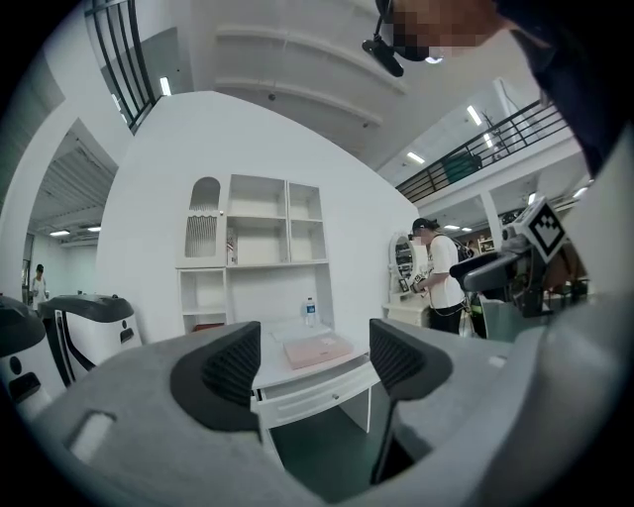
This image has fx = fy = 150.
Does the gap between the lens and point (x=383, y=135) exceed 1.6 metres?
Yes

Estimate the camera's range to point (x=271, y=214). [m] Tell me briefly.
Looks like 1.20 metres.

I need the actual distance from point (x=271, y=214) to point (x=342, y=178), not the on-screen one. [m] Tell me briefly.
Somewhere around 0.96 metres.

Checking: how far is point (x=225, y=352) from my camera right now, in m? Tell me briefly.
Somewhere near 0.05 metres.

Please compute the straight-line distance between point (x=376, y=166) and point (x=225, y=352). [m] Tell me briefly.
Best guess: 5.37 metres.

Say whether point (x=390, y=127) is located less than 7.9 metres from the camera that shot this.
Yes

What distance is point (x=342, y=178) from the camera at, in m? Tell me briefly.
Roughly 1.64 metres.

